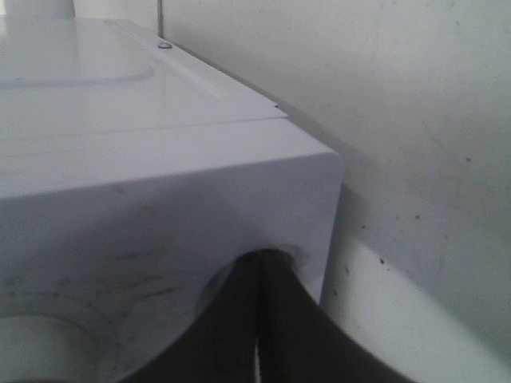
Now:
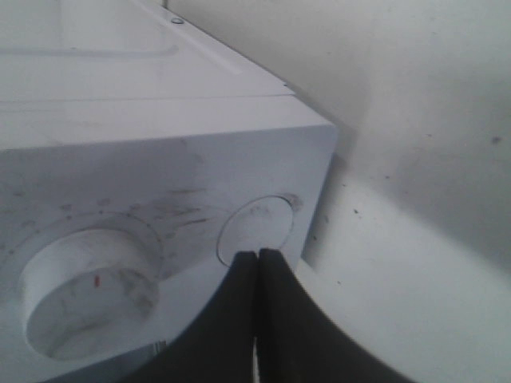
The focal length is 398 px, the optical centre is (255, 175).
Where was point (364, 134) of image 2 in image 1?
[382, 161]
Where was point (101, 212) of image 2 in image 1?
[13, 294]
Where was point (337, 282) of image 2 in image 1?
hidden
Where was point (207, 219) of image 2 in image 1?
[174, 289]
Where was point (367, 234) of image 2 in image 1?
[399, 291]
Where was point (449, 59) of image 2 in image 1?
[485, 52]
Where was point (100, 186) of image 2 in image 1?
[4, 260]
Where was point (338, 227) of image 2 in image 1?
[362, 280]
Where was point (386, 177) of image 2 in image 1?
[416, 216]
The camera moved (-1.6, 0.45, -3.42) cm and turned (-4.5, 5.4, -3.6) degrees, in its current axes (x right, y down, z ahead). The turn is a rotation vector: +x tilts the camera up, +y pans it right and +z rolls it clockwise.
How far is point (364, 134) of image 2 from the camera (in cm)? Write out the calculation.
Same point in image 1: (382, 161)
Lens distortion: small
With the camera's turn undone = (382, 161) rotated by (4.5, -5.4, 3.6) degrees = (344, 137)
Shift in x = 344 − 364 = -20 px
Pixels from centre = 344 − 255 = 89 px
Depth = (focal length × move right − pixels from centre × move ahead) / shift = (398 × (-1.6) − 89 × (-3.42)) / (-20) = (-636.8 − (-304.38)) / (-20) = -332.42 / (-20) = 16.6 cm
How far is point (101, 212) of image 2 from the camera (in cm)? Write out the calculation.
Same point in image 1: (13, 294)
Lens distortion: small
With the camera's turn undone = (13, 294) rotated by (4.5, -5.4, 3.6) degrees = (-43, 250)
Shift in x = -43 − 101 = -144 px
Pixels from centre = -43 − 255 = -298 px
Depth = (focal length × move right − pixels from centre × move ahead) / shift = (398 × (-1.6) − (-298) × (-3.42)) / (-144) = (-636.8 − 1019.16) / (-144) = -1655.96 / (-144) = 11.5 cm
